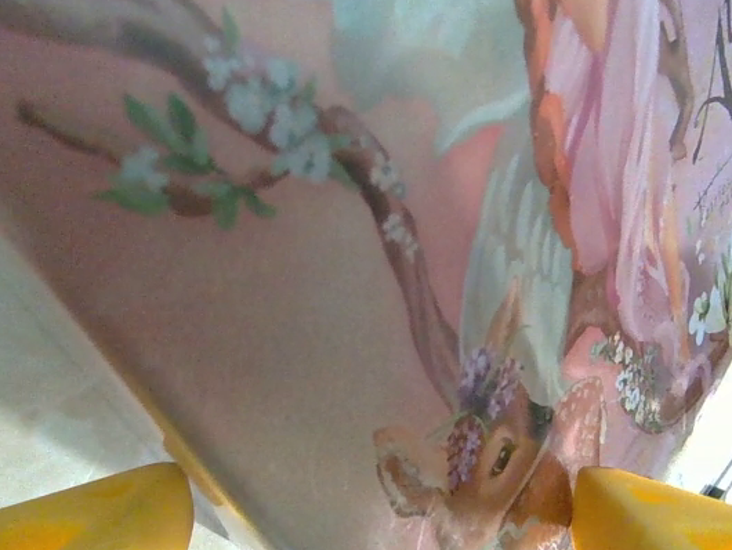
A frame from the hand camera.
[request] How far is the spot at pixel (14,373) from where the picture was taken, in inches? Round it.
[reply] Approximately 4 inches
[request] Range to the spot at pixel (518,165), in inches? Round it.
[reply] Approximately 3 inches
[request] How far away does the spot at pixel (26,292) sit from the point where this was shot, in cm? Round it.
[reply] Approximately 11 centimetres
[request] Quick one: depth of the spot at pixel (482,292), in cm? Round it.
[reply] Approximately 7 centimetres
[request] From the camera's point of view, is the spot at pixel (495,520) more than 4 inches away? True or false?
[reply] False
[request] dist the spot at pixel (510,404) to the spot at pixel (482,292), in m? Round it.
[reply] Approximately 0.02 metres
